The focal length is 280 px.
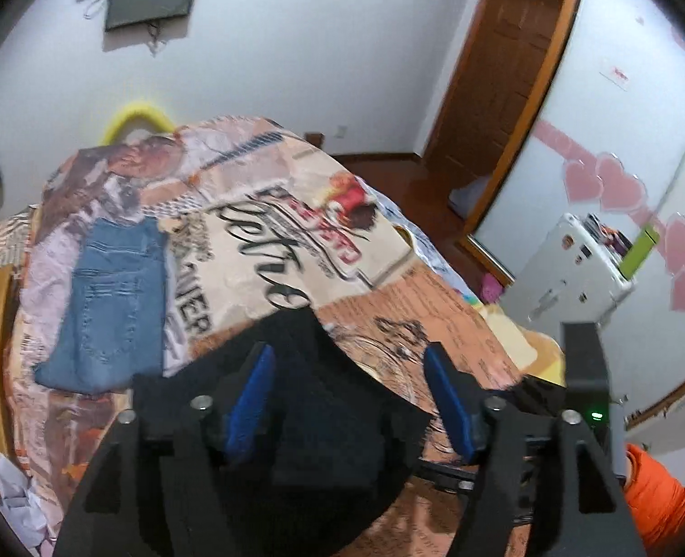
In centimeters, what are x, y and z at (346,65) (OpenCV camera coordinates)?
(1.5, -127.2, 131.9)

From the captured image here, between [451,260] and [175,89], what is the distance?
5.491 feet

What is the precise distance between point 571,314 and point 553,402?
0.82 meters

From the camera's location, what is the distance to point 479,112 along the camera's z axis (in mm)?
1639

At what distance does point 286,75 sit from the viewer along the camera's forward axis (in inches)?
47.27

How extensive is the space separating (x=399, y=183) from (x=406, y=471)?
193.8 cm

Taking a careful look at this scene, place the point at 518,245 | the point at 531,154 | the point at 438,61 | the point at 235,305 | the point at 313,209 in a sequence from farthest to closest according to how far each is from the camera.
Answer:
1. the point at 438,61
2. the point at 518,245
3. the point at 531,154
4. the point at 313,209
5. the point at 235,305

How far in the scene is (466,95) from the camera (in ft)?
5.44

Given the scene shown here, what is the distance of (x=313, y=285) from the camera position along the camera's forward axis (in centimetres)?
39.4

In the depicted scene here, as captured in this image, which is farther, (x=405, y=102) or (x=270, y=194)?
(x=405, y=102)

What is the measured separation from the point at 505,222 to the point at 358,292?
1.19 meters

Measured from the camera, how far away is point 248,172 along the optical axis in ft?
1.81

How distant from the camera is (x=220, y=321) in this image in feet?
1.01

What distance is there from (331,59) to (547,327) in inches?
67.43

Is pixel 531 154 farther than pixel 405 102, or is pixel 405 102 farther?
pixel 405 102

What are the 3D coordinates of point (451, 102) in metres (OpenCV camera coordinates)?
(0.860, -1.398, 1.781)

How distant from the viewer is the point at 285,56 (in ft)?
3.61

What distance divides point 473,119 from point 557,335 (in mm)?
1705

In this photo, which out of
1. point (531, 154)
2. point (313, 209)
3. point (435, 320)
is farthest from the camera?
point (531, 154)

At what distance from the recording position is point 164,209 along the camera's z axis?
1.571 ft

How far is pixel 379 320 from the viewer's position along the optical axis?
1.268 ft

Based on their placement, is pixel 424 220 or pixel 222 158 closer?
pixel 222 158

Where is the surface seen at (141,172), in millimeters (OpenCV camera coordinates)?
(-446, -232, 466)
